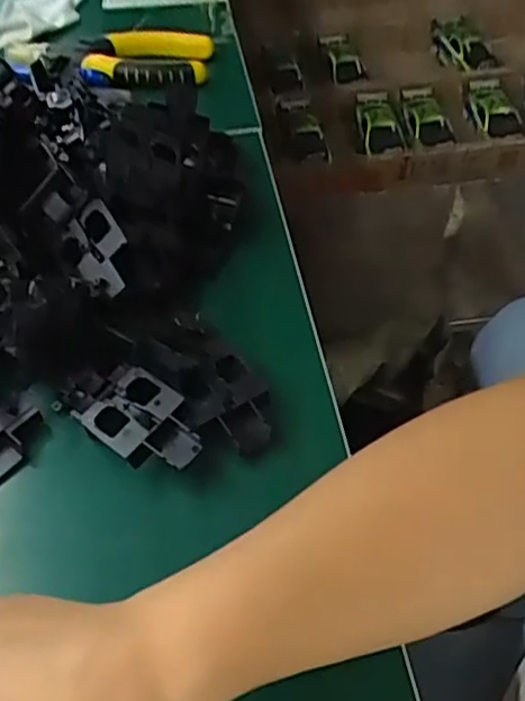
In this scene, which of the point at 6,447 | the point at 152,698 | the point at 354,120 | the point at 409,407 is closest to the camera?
the point at 152,698

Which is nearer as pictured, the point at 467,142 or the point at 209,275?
the point at 209,275

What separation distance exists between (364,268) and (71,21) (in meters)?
0.594

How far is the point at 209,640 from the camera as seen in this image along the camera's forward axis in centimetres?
22.0

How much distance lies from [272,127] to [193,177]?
45.1 cm

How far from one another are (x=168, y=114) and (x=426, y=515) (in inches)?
12.44

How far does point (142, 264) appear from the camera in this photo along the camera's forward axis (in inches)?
15.60

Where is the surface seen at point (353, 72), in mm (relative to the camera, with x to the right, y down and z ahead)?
(116, -351, 946)

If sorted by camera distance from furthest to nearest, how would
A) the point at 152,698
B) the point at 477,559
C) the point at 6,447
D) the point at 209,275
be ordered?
the point at 209,275 → the point at 6,447 → the point at 477,559 → the point at 152,698

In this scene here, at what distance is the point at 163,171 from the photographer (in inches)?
16.68

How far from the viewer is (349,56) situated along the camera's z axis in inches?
37.49

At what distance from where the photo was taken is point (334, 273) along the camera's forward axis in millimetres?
1085

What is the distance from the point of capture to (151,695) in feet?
0.686

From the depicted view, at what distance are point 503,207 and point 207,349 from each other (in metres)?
1.105

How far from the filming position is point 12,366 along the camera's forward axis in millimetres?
383

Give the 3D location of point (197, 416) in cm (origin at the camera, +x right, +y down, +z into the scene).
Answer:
(-3.4, 3.5, 35.6)

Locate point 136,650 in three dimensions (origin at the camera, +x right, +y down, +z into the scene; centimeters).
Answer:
(-4.1, 9.8, 21.4)

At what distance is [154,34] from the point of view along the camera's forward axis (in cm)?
57.0

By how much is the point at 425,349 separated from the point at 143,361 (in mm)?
563

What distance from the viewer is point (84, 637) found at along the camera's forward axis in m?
0.219

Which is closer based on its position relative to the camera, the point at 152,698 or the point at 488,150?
the point at 152,698

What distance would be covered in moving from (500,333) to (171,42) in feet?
1.478

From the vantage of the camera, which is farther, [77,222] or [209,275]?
[209,275]
